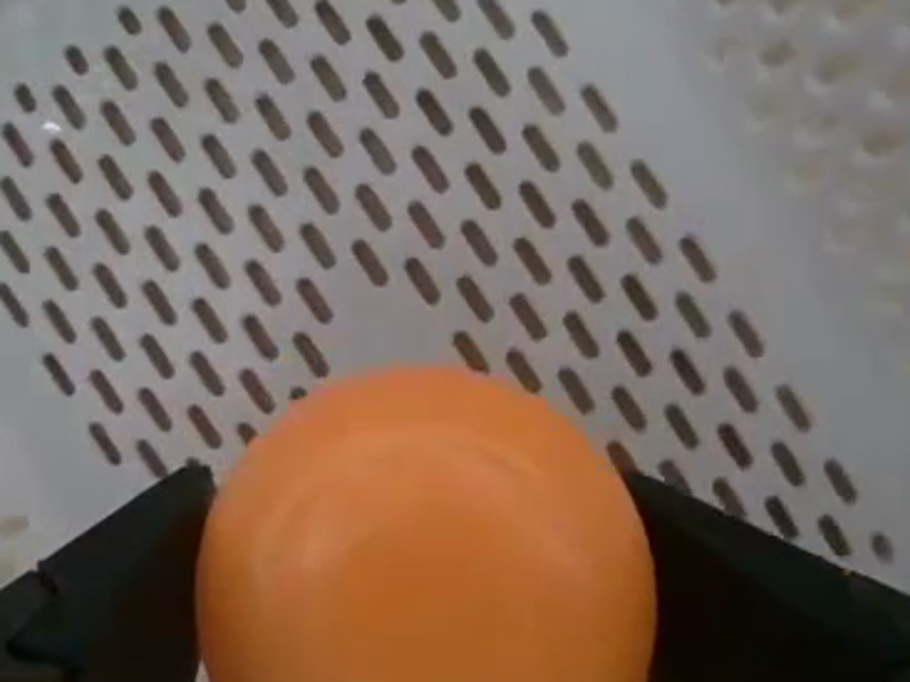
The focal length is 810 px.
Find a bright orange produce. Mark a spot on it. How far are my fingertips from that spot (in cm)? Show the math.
Where the fingertips would meet: at (428, 515), depth ~ 11.0 cm
Bright orange produce: at (422, 584), depth ~ 6.9 cm
Forward = object depth - fingertip depth = 6.9 - 11.0 = -4.1 cm
Right of the fingertips ~ -0.4 cm
Down from the fingertips ~ -0.1 cm
Total distance = sqrt(forward**2 + right**2 + down**2) = sqrt((-4.1)**2 + (-0.4)**2 + (-0.1)**2) = 4.1 cm
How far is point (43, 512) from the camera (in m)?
0.137
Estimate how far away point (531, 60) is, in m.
0.125
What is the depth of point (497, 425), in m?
0.075
